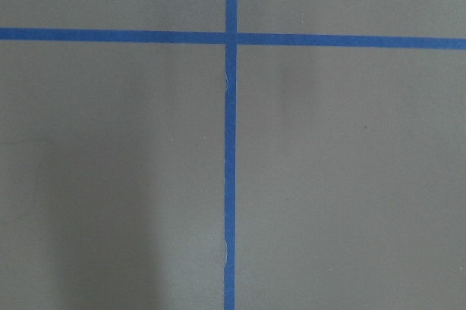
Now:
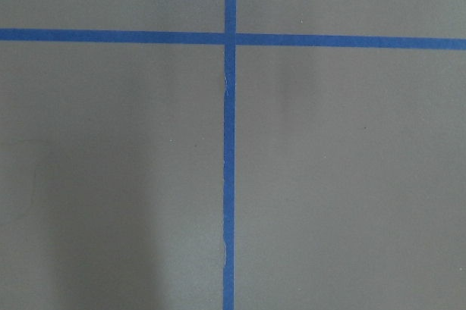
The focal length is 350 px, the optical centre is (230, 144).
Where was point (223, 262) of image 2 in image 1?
[224, 261]
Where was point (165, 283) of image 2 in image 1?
[166, 282]
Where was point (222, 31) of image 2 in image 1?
[223, 30]
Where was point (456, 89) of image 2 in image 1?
[456, 88]
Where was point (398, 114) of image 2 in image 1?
[399, 114]
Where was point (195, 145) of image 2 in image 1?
[196, 145]
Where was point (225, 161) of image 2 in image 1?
[225, 161]
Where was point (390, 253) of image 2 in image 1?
[390, 252]
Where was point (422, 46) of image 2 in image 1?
[422, 46]
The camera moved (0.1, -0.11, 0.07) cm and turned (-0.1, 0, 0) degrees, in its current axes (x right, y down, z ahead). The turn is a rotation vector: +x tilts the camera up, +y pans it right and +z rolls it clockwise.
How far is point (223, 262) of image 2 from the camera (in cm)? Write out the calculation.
Match in image 1: (224, 261)
Lens distortion: small
Without the rotation = (224, 261) rotated by (0.1, 0, 0) degrees = (224, 260)
Parallax in y = 260 − 262 = -2 px, too small to triangulate
Depth ≈ 32.5 cm
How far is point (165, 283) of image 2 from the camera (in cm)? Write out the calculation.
Match in image 1: (166, 282)
Lens distortion: small
Without the rotation = (166, 282) rotated by (0.1, 0, 0) degrees = (166, 281)
Parallax in y = 281 − 283 = -2 px, too small to triangulate
Depth ≈ 32.2 cm
